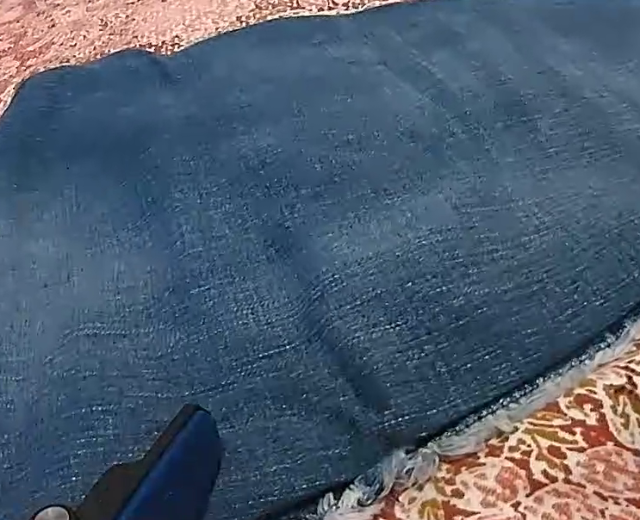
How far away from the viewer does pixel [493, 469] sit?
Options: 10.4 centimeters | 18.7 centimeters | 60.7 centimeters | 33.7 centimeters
10.4 centimeters
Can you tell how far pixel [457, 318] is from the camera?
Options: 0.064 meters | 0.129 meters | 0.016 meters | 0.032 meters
0.129 meters
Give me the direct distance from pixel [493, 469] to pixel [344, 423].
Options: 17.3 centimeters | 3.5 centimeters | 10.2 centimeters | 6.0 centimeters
3.5 centimeters
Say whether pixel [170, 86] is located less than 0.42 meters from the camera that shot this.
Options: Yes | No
Yes
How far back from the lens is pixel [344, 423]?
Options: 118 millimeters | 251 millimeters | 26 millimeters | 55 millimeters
118 millimeters
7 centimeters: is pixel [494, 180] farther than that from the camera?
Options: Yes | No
Yes
